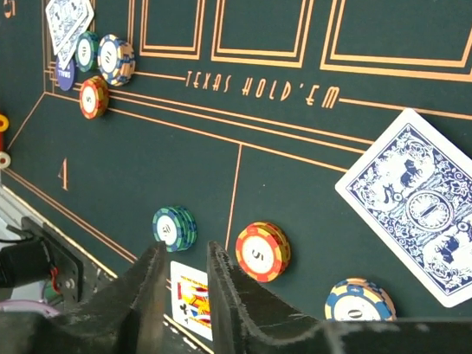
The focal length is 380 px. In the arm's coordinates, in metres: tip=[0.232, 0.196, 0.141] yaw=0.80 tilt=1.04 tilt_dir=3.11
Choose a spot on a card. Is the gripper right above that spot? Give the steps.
Card: at (465, 236)
Spot straight below the gripper: (338, 229)
Offset right in the image ≈ 0.067 m
Offset up in the image ≈ 0.006 m
Image right, in the arm's axes = (cos(yaw), sin(yaw)) = (cos(0.80), sin(0.80)) = (0.697, 0.717)
Image up, in the arm's axes = (-sin(yaw), cos(yaw)) = (-0.717, 0.697)
Move = offset right × image right + offset up × image up = 0.067 × (0.697, 0.717) + 0.006 × (-0.717, 0.697) = (0.042, 0.052) m
Goal = tip + move = (0.232, 0.196) + (0.042, 0.052) = (0.274, 0.248) m
Length of the move = √(0.042² + 0.052²) = 0.067 m
Lined up (within 0.02 m)? 0.067 ≥ 0.02, so no
